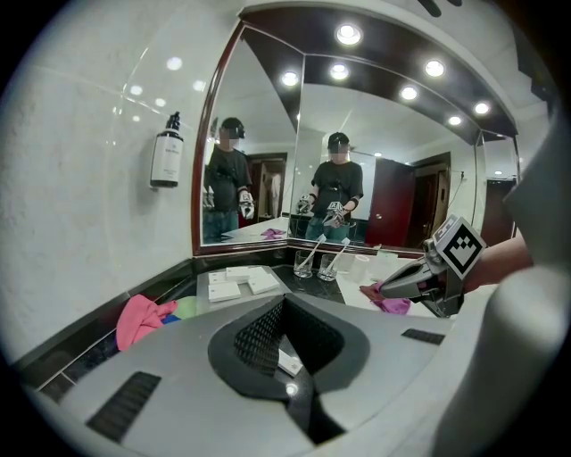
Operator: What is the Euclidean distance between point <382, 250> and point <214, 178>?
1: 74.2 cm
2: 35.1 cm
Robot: 1
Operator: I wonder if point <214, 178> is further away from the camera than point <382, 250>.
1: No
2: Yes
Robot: 1
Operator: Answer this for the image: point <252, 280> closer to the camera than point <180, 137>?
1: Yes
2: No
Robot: 2
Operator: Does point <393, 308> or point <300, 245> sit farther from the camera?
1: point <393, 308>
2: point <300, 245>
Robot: 2
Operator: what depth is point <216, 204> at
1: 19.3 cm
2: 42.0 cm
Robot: 2
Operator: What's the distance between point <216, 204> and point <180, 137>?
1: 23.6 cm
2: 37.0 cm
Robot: 1
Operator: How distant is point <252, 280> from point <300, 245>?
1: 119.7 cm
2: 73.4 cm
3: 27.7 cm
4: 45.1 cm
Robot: 3
